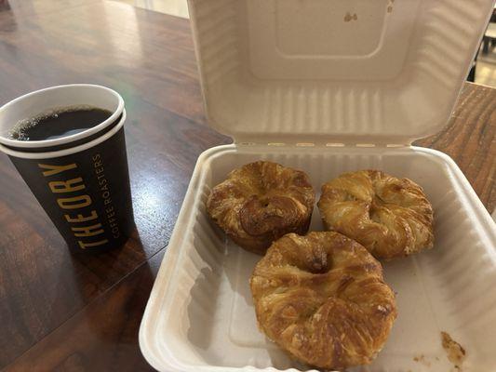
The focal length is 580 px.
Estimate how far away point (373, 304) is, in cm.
33.6
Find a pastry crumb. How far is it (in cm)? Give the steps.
Position in the image: (453, 350)
Endpoints: (442, 332), (461, 365)
Span in the image = sqrt((461 - 442)**2 + (365 - 332)**2) = 38 px
Actual span ~ 2.3 cm
Distance from the camera = focal length * actual span / span in the image = 580 * 2.3 / 38 = 35.1 cm
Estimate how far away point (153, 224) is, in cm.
42.5
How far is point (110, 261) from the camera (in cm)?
39.6
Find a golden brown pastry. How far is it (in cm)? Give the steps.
Position in the image: (323, 300)
Endpoints: (265, 256), (382, 345)
Span in the image = sqrt((382 - 265)**2 + (345 - 256)**2) = 147 px
Actual span ~ 8.7 cm
Distance from the camera = focal length * actual span / span in the image = 580 * 8.7 / 147 = 34.3 cm
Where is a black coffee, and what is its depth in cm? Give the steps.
Position in the image: (59, 123)
Endpoints: (10, 134), (111, 112)
Span in the image = sqrt((111 - 10)**2 + (134 - 112)**2) = 103 px
Actual span ~ 6.5 cm
Distance from the camera = focal length * actual span / span in the image = 580 * 6.5 / 103 = 36.6 cm
